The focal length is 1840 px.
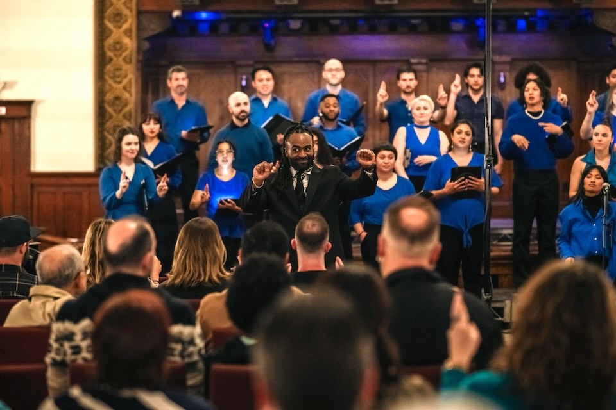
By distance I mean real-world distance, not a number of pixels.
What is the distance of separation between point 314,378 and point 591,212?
908 cm

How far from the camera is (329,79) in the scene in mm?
13938

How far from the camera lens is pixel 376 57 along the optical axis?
17634mm

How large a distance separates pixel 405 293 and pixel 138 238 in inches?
37.7

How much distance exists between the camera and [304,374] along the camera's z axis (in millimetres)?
2526

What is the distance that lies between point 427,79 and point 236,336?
12.5 metres

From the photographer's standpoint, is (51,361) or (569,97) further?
(569,97)

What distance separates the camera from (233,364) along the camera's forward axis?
498 cm

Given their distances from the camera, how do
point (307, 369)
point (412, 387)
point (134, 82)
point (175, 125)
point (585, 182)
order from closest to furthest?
point (307, 369), point (412, 387), point (585, 182), point (175, 125), point (134, 82)

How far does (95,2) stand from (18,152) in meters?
1.57

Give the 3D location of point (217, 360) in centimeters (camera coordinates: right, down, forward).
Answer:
(-25, 43, 506)

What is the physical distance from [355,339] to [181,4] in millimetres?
14212

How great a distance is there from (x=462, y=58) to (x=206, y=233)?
1032 cm

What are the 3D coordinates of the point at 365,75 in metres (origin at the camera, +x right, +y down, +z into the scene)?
(0.55, -1.25, 17.70)

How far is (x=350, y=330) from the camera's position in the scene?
8.49 ft

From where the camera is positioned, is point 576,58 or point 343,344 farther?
point 576,58

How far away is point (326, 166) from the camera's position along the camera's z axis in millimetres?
9823

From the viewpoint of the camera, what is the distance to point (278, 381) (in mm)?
2553

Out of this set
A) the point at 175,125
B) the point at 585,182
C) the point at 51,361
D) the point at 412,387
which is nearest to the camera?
the point at 412,387

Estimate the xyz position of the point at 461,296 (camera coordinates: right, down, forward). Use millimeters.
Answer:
(394, 237, 4725)

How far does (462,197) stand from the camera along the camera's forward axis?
1168 centimetres

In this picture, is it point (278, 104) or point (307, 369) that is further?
point (278, 104)

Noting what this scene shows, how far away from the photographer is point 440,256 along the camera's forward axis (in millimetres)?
11835
